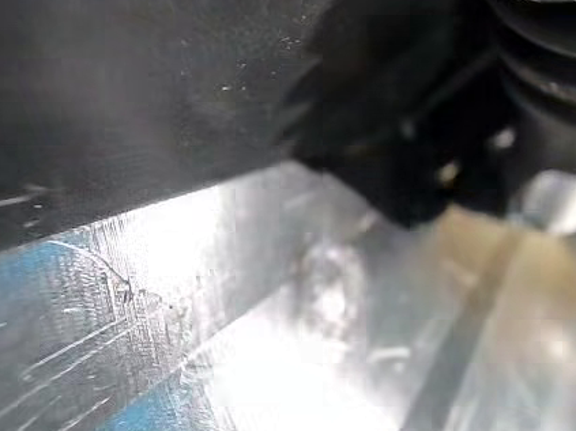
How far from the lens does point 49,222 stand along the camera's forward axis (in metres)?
0.061

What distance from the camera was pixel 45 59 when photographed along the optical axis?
0.042 meters

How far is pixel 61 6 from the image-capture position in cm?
3.8

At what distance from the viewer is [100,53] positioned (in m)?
0.044

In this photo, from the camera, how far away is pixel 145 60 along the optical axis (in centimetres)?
4.8

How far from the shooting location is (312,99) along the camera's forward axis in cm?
7.4

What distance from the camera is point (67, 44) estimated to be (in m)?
0.041

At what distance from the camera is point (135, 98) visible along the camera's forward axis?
0.169 feet

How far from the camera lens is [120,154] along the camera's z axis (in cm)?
5.8
